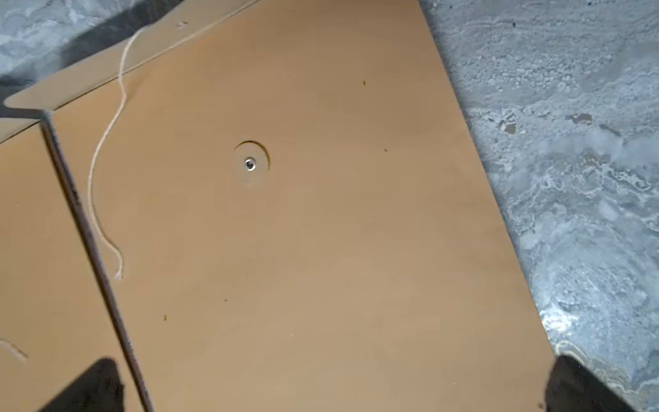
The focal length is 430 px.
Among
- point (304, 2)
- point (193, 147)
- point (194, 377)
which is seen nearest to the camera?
point (304, 2)

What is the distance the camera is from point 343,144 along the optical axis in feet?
0.786

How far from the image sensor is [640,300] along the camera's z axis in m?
0.218

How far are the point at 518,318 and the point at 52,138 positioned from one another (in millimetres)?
301

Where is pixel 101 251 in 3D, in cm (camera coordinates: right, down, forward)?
(-14.8, 2.5, 28.9)

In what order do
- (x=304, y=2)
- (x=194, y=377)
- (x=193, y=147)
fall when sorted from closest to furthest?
(x=304, y=2)
(x=193, y=147)
(x=194, y=377)

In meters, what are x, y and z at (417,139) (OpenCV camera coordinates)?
(0.048, -0.035, 0.229)

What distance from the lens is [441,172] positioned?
9.03 inches

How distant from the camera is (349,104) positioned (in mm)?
235

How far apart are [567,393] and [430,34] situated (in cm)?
17.3

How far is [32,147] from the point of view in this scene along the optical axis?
0.281 meters

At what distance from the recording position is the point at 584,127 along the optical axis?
8.23 inches

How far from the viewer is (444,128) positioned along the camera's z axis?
22.4 centimetres

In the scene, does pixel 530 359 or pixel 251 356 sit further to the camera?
pixel 251 356

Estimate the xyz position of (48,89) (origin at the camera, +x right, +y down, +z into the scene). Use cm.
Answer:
(-17.1, -6.7, 25.7)

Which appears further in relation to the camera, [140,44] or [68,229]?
[68,229]

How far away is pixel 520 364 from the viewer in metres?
0.239

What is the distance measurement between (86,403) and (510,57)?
214 millimetres

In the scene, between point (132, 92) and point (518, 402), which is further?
point (132, 92)

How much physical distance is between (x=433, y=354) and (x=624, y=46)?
17.8 cm

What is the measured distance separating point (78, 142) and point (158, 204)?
2.65 inches

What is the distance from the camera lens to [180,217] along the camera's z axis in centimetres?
27.2

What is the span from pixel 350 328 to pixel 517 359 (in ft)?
0.297
